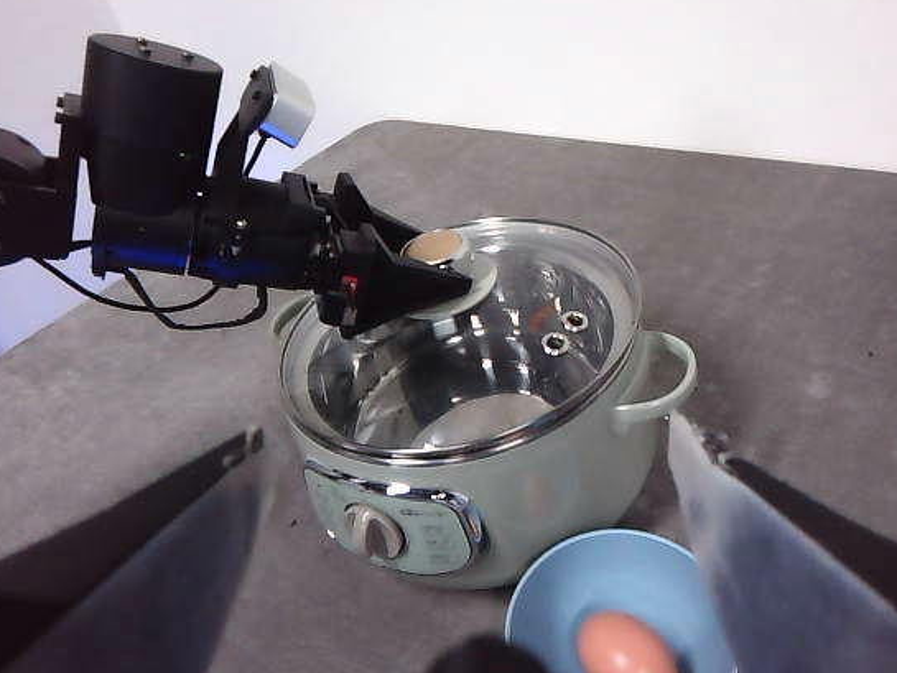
Prompt: In image coordinates, is the reddish-brown egg located right or left of the knob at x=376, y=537?
[a] left [b] right
Response: b

Prompt: Does the knob appear to the left or to the right of the bowl at x=624, y=570 in the frame?
[a] left [b] right
Response: a

Prompt: which way does the knob move in the image to get to the reddish-brown egg, up or down?
[a] down [b] up
Response: a

